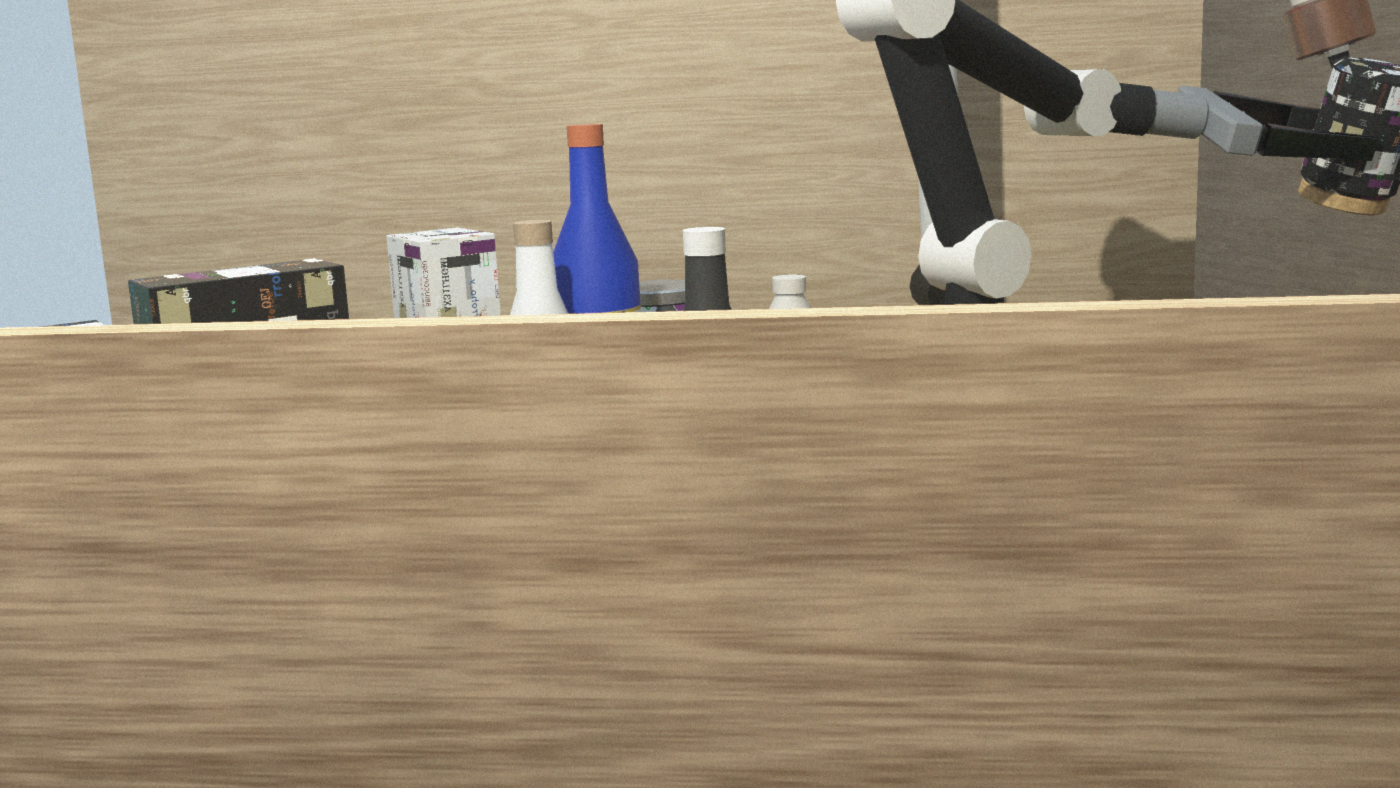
Between point column 448, row 751 and the jar at column 1360, row 112, which is further from where the shot was taken?
jar at column 1360, row 112
Could you figure out which of point column 486, row 284 and point column 448, row 775 is farther away?
point column 486, row 284
Is point column 655, row 276 or is point column 196, row 313 the farther one from the camera?
point column 655, row 276
Which is closer to the camera if you compare point column 420, row 306 and point column 1050, row 49?
point column 420, row 306
dist point column 196, row 313 to the jar at column 1360, row 112? (Unit: m) Number only.
1.03
Could you tell me how far apart point column 486, row 284 and point column 448, row 751 really are? (Unit: m) Number only.
0.69
